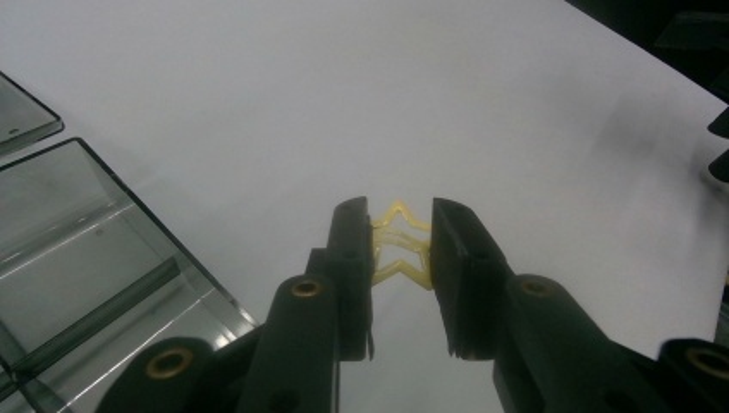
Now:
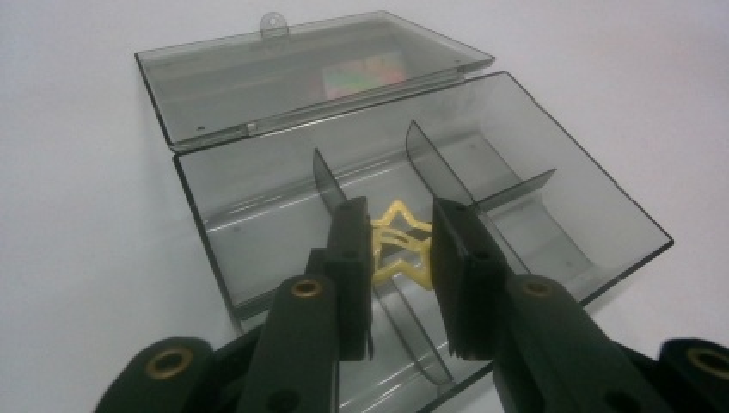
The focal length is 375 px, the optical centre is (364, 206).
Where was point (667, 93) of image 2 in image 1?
[386, 85]
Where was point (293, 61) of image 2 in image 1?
out of view
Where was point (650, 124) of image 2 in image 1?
[361, 130]
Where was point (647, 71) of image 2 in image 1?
[365, 62]
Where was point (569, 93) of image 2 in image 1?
[263, 113]
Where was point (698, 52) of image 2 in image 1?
[424, 29]
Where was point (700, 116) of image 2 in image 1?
[418, 105]
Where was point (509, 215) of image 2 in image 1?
[140, 325]
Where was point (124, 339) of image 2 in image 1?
out of view
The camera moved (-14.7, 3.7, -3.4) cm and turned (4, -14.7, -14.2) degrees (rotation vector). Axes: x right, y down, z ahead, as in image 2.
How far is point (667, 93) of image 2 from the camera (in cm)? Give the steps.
Same point in image 1: (386, 85)
Lens distortion: small
Corrected for the turn = (386, 85) rotated by (-4, 14.7, 14.2) degrees = (512, 129)
Disparity in x = 512 - 667 = -155 px
Pixels from centre = 512 - 364 = 148 px
Depth = (focal length * move right - pixels from centre * move ahead) / disparity = (375 * (-14.7) - 148 * (-3.4)) / (-155) = (-5512.5 - (-503.2)) / (-155) = -5009.3 / (-155) = 32.3 cm
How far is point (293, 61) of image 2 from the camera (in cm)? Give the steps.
Same point in image 1: out of view, so can't triangulate
Estimated depth ≈ 24.9 cm
